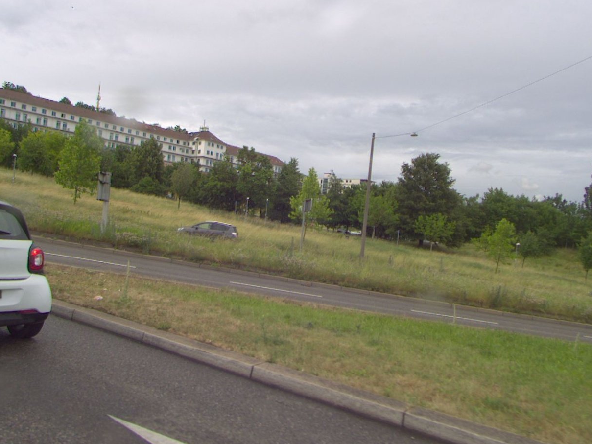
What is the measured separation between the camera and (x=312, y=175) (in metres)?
45.0

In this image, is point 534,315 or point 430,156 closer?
point 534,315

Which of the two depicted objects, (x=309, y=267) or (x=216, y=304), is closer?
(x=216, y=304)

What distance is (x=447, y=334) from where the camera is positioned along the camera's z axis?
995 cm

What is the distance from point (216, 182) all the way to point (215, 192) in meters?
1.52

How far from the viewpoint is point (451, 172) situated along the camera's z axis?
256 ft

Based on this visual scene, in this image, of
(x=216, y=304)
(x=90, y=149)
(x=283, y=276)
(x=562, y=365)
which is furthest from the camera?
(x=90, y=149)

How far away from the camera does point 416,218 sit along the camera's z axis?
74400mm

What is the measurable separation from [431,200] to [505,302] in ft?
186

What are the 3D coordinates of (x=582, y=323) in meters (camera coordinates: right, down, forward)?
(11.89, 4.07, 20.58)

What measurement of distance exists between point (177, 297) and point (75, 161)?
3550 centimetres

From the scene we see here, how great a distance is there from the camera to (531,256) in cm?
7070

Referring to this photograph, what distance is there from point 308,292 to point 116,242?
26.3 feet

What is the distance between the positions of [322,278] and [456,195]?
201 feet

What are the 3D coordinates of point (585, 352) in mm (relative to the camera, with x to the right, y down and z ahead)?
(6013, 2617, 10293)

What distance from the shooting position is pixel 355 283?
64.8 ft

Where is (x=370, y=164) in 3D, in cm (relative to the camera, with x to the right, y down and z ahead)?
(641, -478, 4185)

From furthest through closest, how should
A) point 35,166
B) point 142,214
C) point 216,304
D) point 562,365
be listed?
point 35,166 > point 142,214 > point 216,304 > point 562,365

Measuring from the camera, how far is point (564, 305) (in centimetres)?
2134

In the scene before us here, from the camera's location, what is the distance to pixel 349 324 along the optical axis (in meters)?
9.29

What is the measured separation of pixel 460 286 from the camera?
21.3 meters

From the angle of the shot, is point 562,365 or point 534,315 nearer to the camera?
point 562,365

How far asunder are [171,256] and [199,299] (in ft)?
33.0
